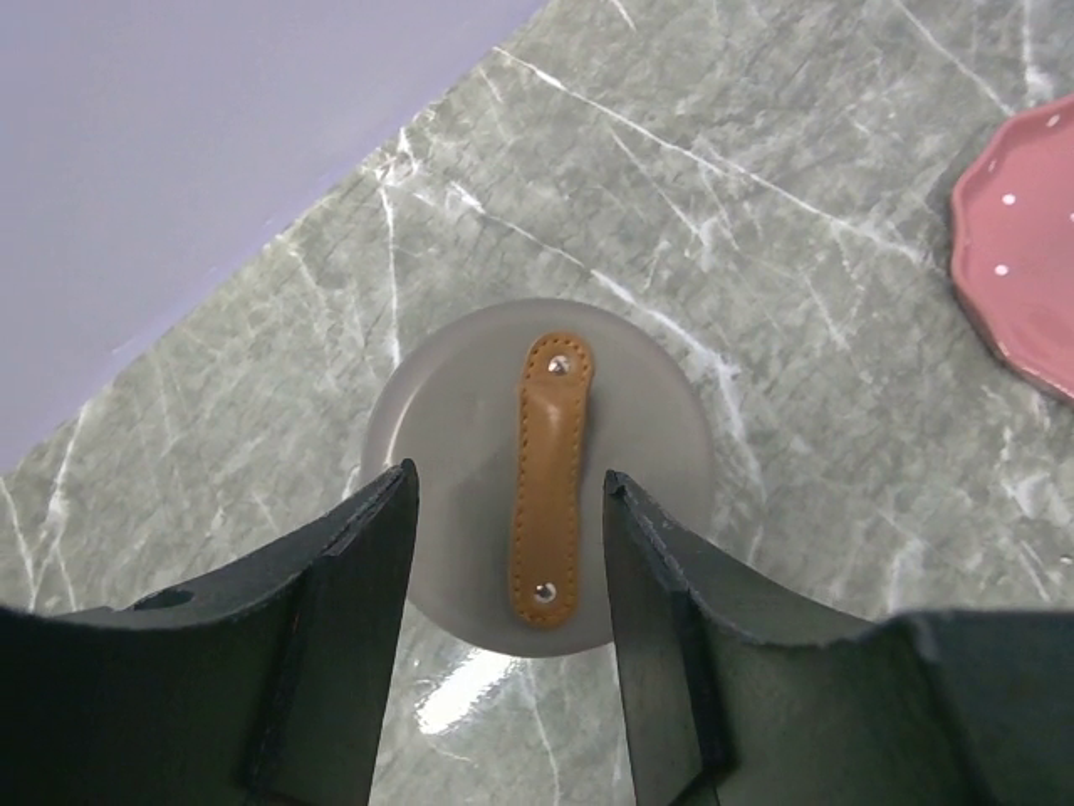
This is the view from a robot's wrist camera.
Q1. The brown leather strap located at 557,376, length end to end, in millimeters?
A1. close to 83 mm

